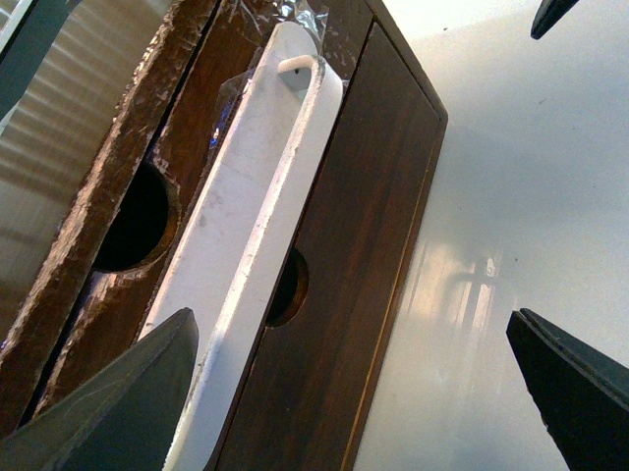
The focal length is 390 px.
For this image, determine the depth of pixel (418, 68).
262 millimetres.

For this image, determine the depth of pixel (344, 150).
209 millimetres.

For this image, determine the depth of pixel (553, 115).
262 millimetres.

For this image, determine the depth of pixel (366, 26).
212 millimetres.

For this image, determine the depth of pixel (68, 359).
119 millimetres.

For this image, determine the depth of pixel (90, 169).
122 millimetres.

